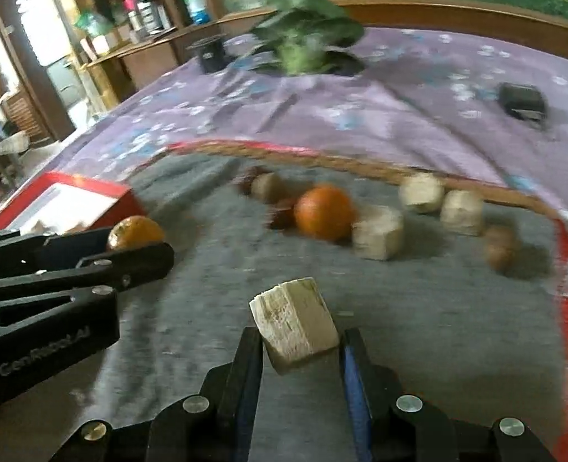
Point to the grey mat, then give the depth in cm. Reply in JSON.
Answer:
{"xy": [430, 329], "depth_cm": 15.4}

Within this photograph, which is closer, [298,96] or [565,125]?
[565,125]

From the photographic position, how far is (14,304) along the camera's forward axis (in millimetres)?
74

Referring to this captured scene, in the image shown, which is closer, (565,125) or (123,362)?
(123,362)

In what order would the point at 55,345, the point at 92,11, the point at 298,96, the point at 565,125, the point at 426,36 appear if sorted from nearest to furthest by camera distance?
the point at 55,345
the point at 565,125
the point at 298,96
the point at 426,36
the point at 92,11

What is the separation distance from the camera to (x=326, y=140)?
28.7cm

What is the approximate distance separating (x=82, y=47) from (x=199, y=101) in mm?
1951

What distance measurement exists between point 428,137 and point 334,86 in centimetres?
15.8

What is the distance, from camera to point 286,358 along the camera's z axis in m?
0.105

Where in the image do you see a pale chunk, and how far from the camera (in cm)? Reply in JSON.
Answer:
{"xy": [293, 324], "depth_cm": 10.9}

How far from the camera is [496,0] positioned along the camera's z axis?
2.675 ft

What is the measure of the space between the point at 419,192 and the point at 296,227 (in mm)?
83

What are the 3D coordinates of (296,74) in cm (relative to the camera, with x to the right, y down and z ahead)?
(1.5, -20.8, 41.8)

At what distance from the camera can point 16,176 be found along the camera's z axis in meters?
2.752

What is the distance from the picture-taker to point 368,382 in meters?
0.083

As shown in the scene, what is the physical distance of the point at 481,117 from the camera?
11.26 inches

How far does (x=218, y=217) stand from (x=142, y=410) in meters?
0.147

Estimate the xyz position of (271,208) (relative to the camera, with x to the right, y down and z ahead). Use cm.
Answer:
(-0.9, -1.6, 24.4)

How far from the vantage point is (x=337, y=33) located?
0.363 m
